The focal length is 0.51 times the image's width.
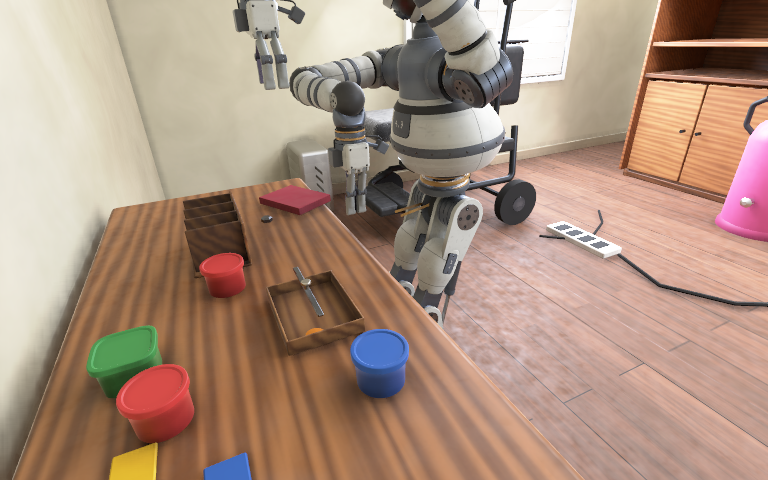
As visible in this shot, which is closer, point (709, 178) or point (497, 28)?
point (709, 178)

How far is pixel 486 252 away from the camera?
236.8cm

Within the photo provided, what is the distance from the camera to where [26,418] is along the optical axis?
1.765ft

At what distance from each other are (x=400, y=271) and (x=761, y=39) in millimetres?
3376

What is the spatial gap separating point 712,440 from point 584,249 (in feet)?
4.094

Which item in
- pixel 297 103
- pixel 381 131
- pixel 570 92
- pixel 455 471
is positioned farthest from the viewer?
pixel 570 92

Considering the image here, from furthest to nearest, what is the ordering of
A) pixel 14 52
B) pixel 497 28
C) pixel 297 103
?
pixel 497 28 > pixel 297 103 > pixel 14 52

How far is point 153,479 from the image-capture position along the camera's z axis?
1.367ft

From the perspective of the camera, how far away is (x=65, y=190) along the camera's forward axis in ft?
2.925

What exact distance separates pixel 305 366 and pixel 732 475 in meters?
1.354

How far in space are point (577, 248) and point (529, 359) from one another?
3.484ft

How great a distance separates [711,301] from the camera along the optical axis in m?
1.879

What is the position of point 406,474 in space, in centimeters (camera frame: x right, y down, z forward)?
(2.3, 24.4, 41.7)

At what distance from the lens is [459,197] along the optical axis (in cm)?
110.6

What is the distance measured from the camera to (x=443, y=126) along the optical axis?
3.119 feet

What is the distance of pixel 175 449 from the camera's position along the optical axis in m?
0.452

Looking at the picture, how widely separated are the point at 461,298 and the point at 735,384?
3.455ft

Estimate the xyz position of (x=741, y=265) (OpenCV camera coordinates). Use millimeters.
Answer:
(1915, 137, 2150)

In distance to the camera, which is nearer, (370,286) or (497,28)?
(370,286)

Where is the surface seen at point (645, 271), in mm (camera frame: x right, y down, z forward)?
(1387, 167, 2128)

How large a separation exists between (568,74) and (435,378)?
13.727ft

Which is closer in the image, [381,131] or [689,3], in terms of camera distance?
[381,131]

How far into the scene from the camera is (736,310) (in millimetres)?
1814
